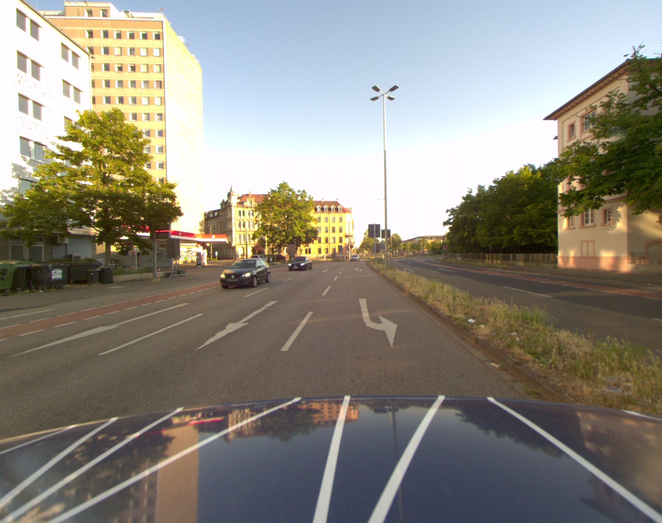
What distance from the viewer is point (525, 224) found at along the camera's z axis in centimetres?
2711

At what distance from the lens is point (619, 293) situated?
33.5 ft

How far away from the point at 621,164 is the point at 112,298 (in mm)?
28749

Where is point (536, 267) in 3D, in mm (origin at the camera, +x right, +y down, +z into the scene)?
(18714, 571, 24144)

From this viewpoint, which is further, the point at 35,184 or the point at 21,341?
the point at 35,184

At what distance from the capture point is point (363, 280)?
16734mm

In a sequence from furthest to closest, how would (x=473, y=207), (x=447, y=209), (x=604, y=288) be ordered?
(x=447, y=209) → (x=473, y=207) → (x=604, y=288)

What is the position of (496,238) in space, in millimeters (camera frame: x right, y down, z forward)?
(18725, -2616, 30133)

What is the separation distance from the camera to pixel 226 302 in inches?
421

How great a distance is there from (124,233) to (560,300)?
2500cm

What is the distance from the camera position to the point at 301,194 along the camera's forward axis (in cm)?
5694

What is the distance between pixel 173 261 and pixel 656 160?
3253cm

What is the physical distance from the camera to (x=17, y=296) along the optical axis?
1362 cm

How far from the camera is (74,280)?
17.4 meters

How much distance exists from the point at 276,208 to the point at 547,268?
43.7 metres

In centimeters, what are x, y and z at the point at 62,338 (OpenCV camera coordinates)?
(-600, 171, 669)

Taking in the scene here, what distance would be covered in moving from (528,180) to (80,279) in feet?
130

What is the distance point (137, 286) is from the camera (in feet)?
58.5

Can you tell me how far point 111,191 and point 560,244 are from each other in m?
32.4

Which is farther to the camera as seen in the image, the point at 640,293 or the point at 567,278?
the point at 567,278

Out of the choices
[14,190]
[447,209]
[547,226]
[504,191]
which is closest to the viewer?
[14,190]

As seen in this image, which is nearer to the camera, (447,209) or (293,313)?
(293,313)

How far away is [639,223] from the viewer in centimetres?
1608
